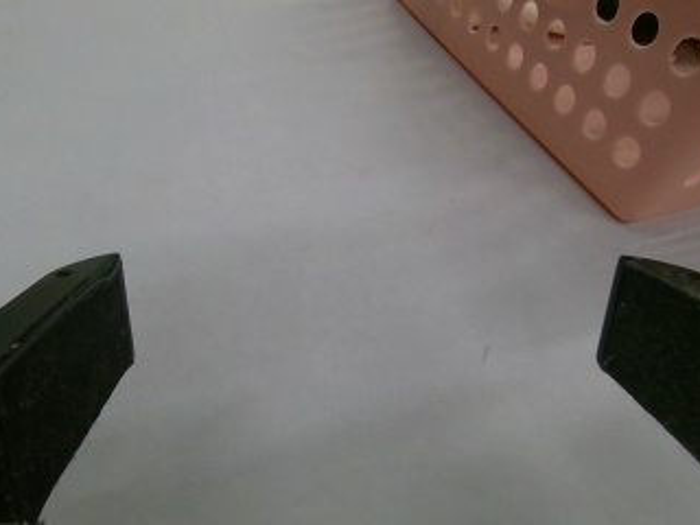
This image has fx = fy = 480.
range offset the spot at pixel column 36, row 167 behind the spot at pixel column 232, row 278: 2.6 centimetres
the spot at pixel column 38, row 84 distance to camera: 21.9 centimetres
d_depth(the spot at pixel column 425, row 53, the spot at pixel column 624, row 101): 8.8 centimetres
